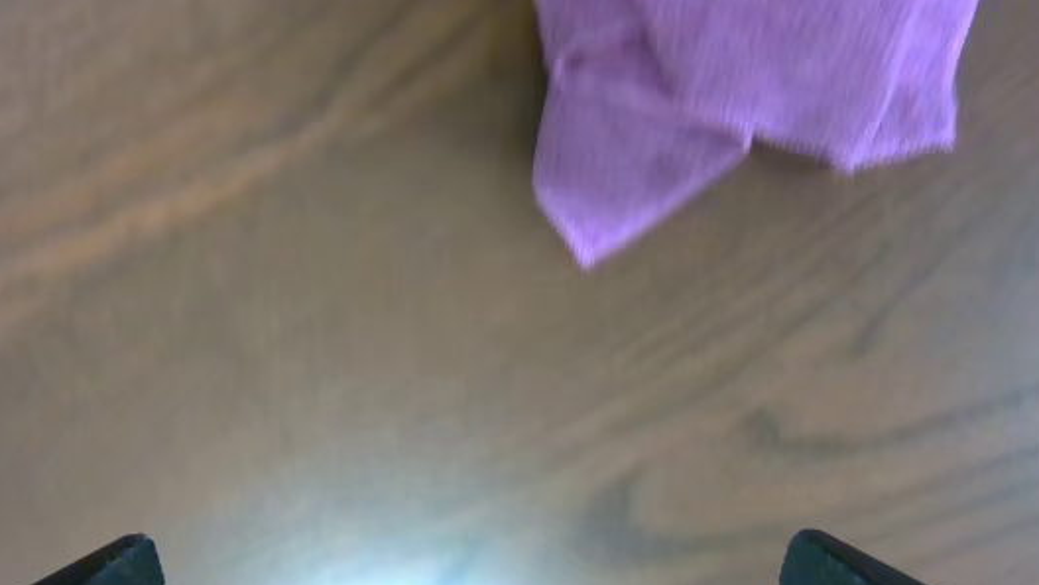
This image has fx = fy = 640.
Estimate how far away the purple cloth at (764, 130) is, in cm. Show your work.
Physical size ≈ 16.7 cm
Edges: (542, 130), (953, 130)
Size in the image = 953 - 542 = 411 px
Distance = focal length · physical size / size in the image = 640 · 16.7 / 411 = 26.0 cm
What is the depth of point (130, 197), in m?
0.279
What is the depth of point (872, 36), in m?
0.229
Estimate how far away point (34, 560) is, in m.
0.278
